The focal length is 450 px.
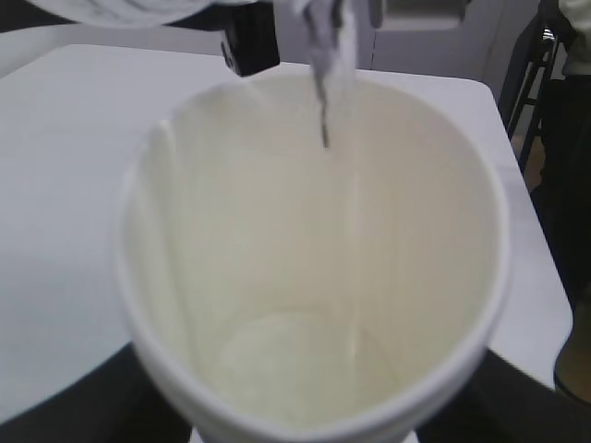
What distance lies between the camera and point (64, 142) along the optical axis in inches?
17.06

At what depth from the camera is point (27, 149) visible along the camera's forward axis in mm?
421

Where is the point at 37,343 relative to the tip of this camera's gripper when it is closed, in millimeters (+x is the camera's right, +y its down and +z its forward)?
(-146, 45, 135)

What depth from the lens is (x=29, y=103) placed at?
499mm

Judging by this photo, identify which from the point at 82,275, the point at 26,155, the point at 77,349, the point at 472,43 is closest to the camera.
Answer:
the point at 77,349

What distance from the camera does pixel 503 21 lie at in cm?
136.5

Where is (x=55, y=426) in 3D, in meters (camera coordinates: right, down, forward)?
(-0.034, 0.031, 0.065)

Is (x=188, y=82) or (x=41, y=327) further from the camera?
(x=188, y=82)

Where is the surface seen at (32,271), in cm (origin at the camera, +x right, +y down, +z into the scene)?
(-17.1, 4.3, 29.9)

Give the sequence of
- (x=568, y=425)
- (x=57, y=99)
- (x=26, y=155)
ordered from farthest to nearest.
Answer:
(x=57, y=99)
(x=26, y=155)
(x=568, y=425)

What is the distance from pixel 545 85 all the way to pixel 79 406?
46.09 inches

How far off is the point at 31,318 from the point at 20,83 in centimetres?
38.3

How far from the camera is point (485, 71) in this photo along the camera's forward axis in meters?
1.47

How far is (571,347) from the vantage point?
10.68 inches

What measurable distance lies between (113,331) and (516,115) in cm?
105.8

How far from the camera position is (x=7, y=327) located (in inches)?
10.39

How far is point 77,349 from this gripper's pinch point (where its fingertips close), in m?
0.19

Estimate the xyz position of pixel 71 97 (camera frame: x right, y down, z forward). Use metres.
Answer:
(-0.252, -0.123, 0.515)

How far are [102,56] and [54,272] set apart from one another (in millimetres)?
416

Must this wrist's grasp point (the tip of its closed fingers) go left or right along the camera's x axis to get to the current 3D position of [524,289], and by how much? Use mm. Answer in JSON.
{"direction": "right", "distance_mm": 144}

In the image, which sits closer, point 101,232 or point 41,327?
point 41,327

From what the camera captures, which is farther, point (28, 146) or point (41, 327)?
point (28, 146)

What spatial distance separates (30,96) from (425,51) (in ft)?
4.15

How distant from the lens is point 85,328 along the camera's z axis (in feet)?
0.87

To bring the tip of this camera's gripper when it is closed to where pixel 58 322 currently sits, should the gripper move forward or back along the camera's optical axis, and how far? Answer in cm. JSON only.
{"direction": "forward", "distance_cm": 14.7}

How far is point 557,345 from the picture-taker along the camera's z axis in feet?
0.85

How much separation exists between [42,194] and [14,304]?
0.12 m
